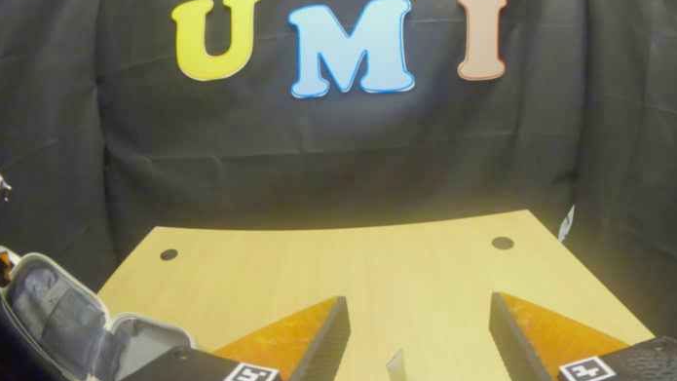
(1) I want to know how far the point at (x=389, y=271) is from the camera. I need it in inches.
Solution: I'd say 24.6 inches.
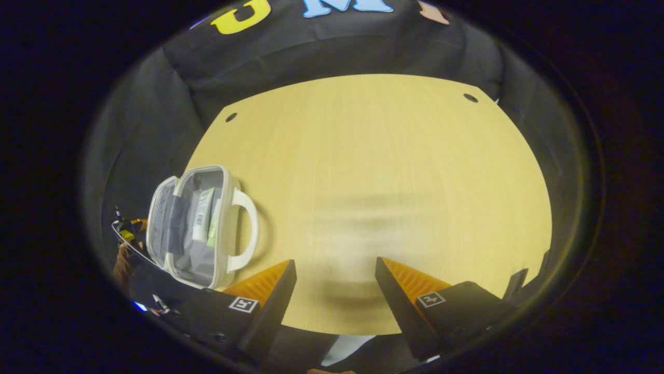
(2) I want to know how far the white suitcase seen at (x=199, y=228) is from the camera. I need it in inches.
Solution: I'd say 10.6 inches.
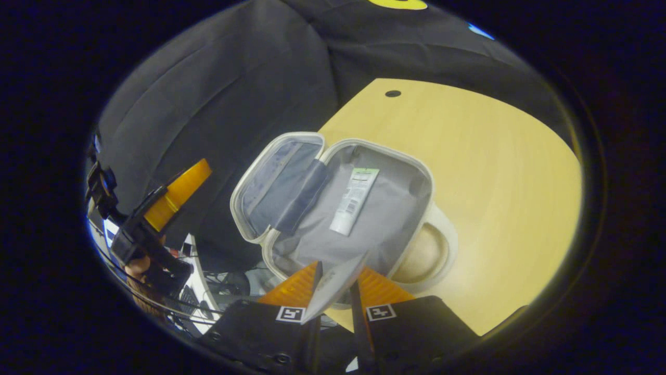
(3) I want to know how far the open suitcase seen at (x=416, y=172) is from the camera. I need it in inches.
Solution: I'd say 9.0 inches.
